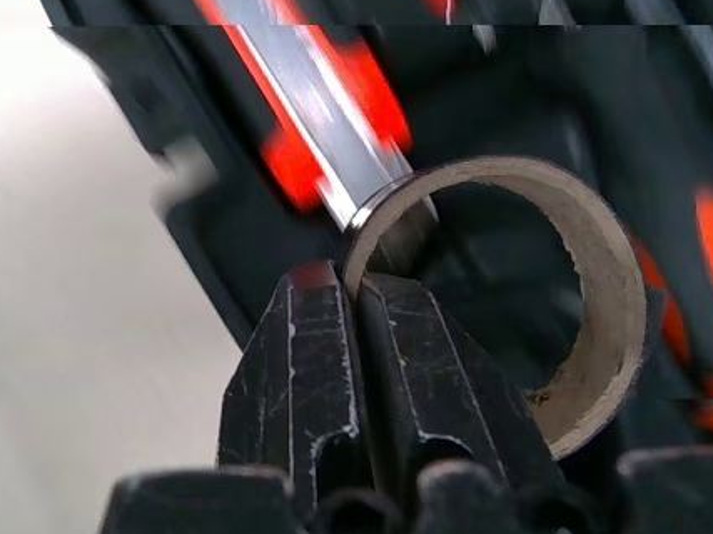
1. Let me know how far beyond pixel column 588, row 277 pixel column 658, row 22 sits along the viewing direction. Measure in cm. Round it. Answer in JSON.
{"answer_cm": 2}
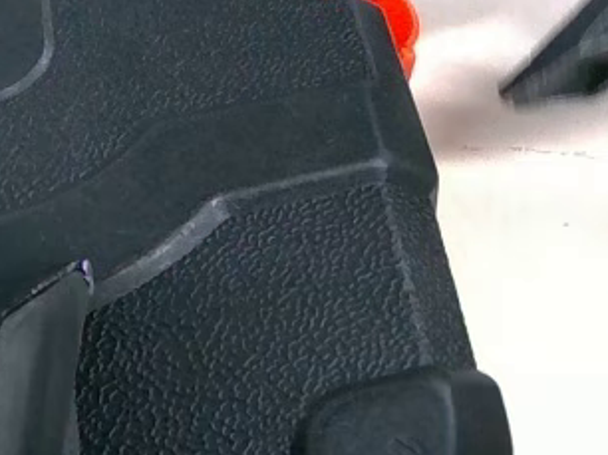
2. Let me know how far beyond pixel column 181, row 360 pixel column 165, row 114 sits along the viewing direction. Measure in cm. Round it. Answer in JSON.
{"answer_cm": 2}
